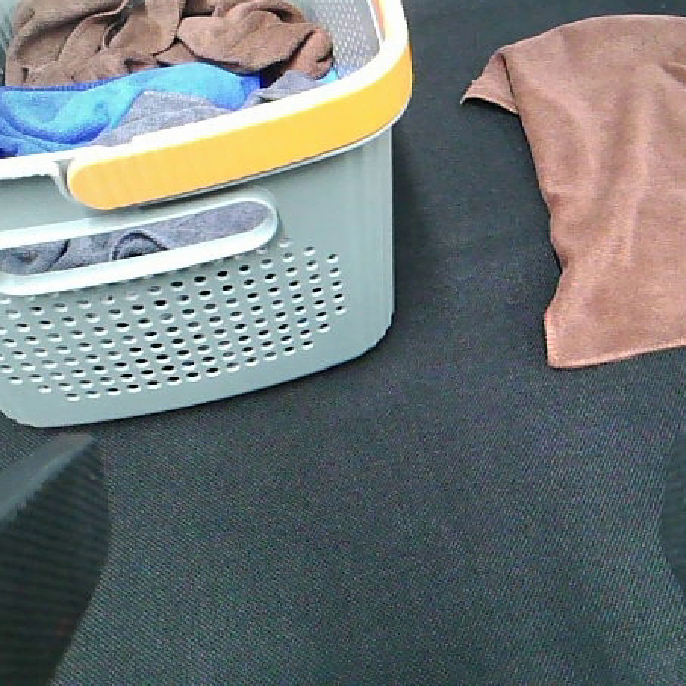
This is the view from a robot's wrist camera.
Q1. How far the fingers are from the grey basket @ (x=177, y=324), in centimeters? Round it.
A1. ~26 centimeters.

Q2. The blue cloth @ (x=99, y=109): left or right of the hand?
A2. Left.

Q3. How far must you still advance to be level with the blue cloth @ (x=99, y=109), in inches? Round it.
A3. ~15 inches.

